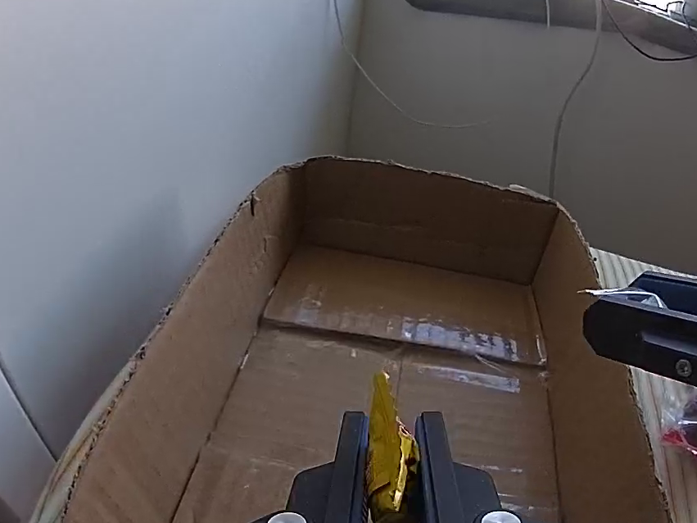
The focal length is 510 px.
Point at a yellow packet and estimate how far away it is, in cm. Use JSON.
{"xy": [391, 457], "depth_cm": 10.0}
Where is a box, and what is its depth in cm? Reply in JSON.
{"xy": [345, 272], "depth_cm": 30.0}
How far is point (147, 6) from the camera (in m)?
0.194
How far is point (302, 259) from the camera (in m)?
0.303
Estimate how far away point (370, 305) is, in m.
0.281
